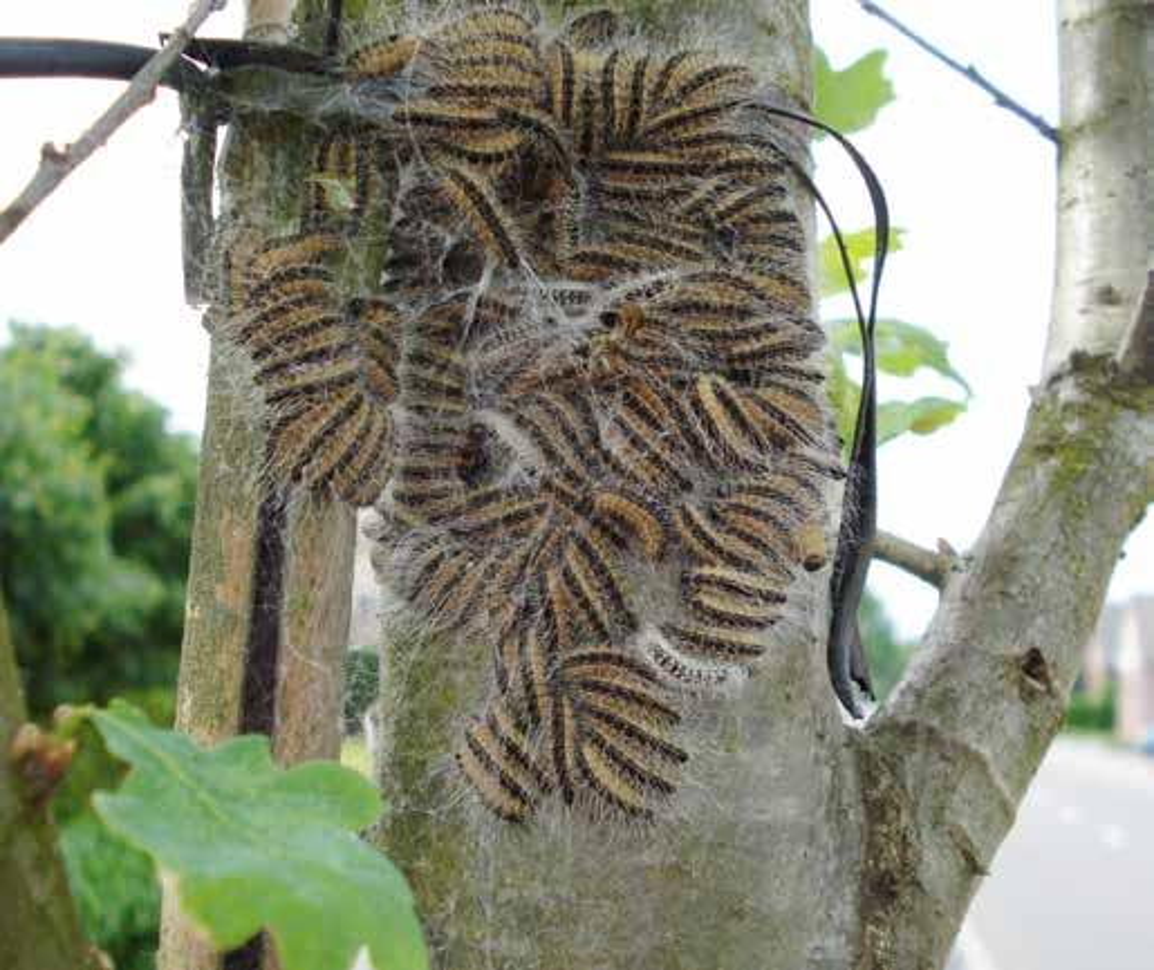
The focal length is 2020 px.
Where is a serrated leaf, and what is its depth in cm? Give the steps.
Pixel: (899, 348)
Endpoints: (830, 328), (966, 381)
Span in the image = √((966 − 830)² + (381 − 328)²) = 146 px
Real span ≈ 4.1 cm
Depth = focal length × real span / span in the image = 2020 × 4.1 / 146 = 56.7 cm
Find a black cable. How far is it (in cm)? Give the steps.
Pixel: (861, 444)
Endpoints: (843, 135), (857, 713)
Span in the image = √((857 − 843)² + (713 − 135)²) = 578 px
Real span ≈ 12.7 cm
Depth = focal length × real span / span in the image = 2020 × 12.7 / 578 = 44.4 cm
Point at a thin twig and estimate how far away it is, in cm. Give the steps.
Pixel: (915, 558)
Endpoints: (875, 543), (948, 572)
Span in the image = √((948 − 875)² + (572 − 543)²) = 79 px
Real span ≈ 2.0 cm
Depth = focal length × real span / span in the image = 2020 × 2.0 / 79 = 51.1 cm
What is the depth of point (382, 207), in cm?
41.0
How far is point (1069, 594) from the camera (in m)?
0.466
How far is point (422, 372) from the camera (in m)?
0.411
